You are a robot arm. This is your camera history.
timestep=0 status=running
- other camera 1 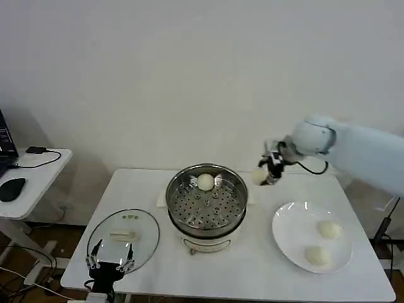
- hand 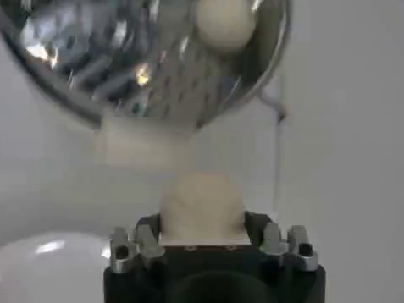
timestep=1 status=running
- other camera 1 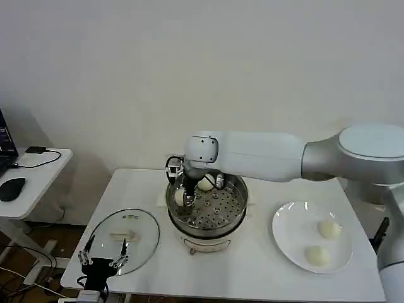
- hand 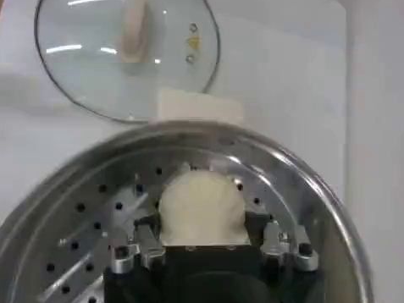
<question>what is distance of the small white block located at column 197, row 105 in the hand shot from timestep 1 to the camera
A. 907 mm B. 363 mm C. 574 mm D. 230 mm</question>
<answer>D. 230 mm</answer>
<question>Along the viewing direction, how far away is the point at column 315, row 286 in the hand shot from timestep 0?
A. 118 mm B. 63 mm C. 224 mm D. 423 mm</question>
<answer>A. 118 mm</answer>
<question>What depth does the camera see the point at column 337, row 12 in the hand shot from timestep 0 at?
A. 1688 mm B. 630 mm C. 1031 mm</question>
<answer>B. 630 mm</answer>
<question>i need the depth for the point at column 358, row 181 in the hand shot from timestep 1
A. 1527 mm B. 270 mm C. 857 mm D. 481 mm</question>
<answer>D. 481 mm</answer>
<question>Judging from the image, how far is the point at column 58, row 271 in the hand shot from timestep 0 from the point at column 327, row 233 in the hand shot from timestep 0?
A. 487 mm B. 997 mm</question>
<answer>A. 487 mm</answer>
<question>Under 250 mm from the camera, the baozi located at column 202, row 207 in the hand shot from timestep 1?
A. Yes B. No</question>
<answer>A. Yes</answer>
